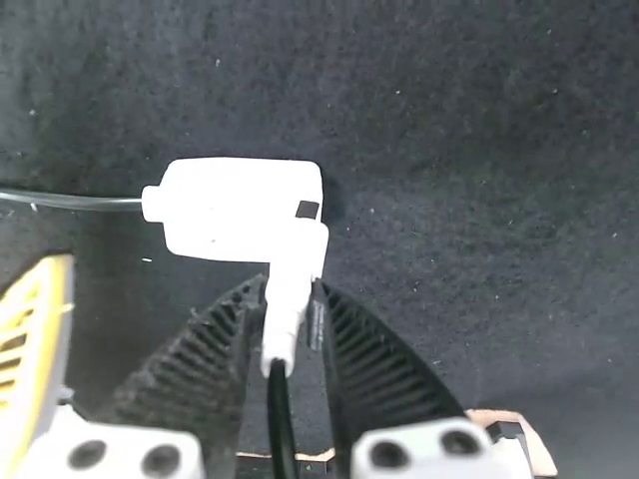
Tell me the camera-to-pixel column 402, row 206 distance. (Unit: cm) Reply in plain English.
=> That's 15.8 cm.
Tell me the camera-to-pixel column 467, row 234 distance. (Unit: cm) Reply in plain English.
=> That's 16.5 cm.
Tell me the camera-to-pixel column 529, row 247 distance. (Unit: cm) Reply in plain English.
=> That's 16.9 cm.
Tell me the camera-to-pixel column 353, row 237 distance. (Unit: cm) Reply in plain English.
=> That's 16.6 cm.
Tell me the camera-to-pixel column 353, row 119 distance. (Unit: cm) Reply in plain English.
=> That's 14.0 cm.
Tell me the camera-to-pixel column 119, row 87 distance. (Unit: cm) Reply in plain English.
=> That's 13.4 cm.
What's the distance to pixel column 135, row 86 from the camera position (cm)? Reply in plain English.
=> It's 13.4 cm away.
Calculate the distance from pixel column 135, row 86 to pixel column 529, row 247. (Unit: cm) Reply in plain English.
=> They're about 14.6 cm apart.
